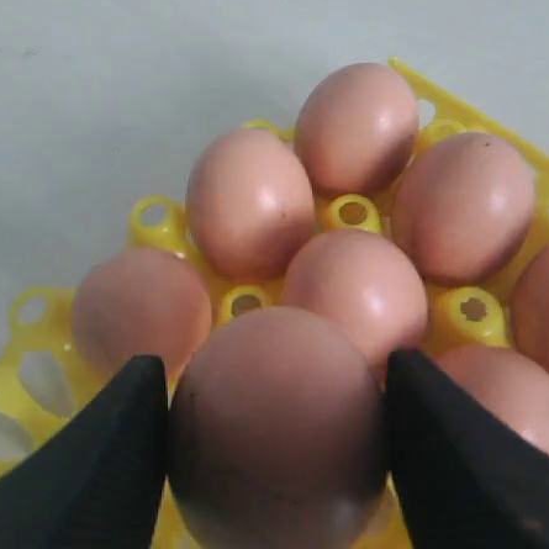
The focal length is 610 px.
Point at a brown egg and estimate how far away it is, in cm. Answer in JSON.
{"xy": [278, 463], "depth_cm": 9.3}
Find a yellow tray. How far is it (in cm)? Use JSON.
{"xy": [470, 313], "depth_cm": 17.9}
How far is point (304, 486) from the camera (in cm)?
9.3
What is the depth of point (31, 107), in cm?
29.2
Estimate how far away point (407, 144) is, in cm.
19.6
